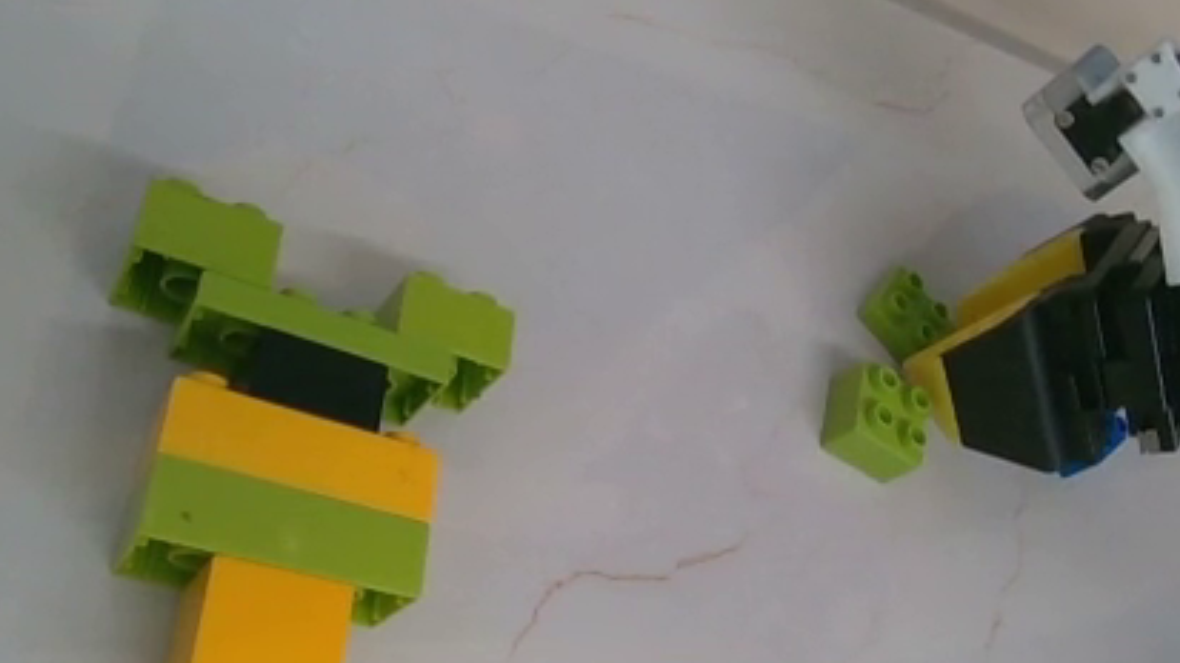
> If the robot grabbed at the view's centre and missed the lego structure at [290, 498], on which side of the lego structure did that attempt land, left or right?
Right
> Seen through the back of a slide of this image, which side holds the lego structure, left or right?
Right
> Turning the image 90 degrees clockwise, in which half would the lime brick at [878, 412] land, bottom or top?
Bottom
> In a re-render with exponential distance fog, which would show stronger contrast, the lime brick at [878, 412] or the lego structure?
The lego structure
